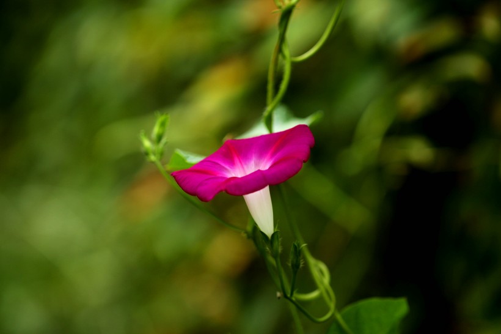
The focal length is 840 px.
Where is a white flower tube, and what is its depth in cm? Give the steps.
Location: (261, 209)
Edges: (256, 191), (269, 237)
Apparent span = sqrt((269 - 256)^2 + (237 - 191)^2) = 48 px
Real span ≈ 1.7 cm
Distance = focal length * real span / apparent span = 840 * 1.7 / 48 = 29.8 cm
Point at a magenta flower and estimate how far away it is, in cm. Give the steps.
Location: (250, 170)
Edges: (186, 192), (313, 143)
Apparent span = sqrt((313 - 186)^2 + (192 - 143)^2) = 136 px
Real span ≈ 4.8 cm
Distance = focal length * real span / apparent span = 840 * 4.8 / 136 = 29.6 cm
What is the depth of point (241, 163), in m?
0.301
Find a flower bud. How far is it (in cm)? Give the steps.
Location: (296, 256)
Edges: (294, 273), (296, 241)
Apparent span = sqrt((296 - 294)^2 + (273 - 241)^2) = 32 px
Real span ≈ 1.1 cm
Distance = focal length * real span / apparent span = 840 * 1.1 / 32 = 28.9 cm
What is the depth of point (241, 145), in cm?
29.8
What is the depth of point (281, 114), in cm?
37.6
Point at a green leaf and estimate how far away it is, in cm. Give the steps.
Location: (281, 122)
Edges: (237, 137), (321, 112)
Apparent span = sqrt((321 - 237)^2 + (137 - 112)^2) = 88 px
Real span ≈ 3.9 cm
Distance = focal length * real span / apparent span = 840 * 3.9 / 88 = 37.2 cm
